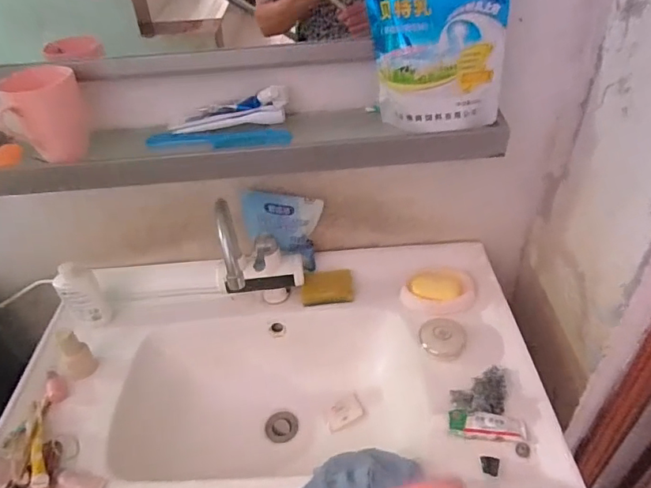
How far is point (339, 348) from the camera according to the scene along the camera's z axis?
85.9 cm

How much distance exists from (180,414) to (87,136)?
50.2 centimetres

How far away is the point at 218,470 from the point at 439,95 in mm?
747

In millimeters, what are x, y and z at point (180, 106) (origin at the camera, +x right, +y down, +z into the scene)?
(-214, -203, 707)

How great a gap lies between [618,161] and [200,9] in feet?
5.535

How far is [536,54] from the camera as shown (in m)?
0.672

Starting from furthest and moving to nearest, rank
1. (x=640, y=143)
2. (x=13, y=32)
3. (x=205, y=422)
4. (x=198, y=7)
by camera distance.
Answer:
(x=198, y=7), (x=13, y=32), (x=205, y=422), (x=640, y=143)

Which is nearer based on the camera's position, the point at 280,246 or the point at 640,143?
the point at 640,143

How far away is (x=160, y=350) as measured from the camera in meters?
0.848

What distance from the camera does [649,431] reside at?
36.29 inches

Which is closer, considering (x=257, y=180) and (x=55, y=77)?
(x=55, y=77)

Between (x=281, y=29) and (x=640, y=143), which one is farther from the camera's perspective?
(x=281, y=29)

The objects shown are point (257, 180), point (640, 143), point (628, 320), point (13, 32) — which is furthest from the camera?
point (13, 32)

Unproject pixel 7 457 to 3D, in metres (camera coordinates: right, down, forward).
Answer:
(-0.441, 0.296, 0.665)

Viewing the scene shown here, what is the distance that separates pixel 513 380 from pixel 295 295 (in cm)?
38.9

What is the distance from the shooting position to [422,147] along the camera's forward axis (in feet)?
2.324

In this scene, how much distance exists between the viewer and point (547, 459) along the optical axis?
24.30 inches

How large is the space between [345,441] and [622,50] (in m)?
0.680

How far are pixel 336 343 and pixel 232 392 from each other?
0.783 ft

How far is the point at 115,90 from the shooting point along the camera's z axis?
0.669 meters

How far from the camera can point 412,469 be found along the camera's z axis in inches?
23.46

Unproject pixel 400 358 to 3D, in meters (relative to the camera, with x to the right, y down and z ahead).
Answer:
(0.122, 0.186, 0.774)

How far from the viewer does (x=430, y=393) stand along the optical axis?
69.3 centimetres
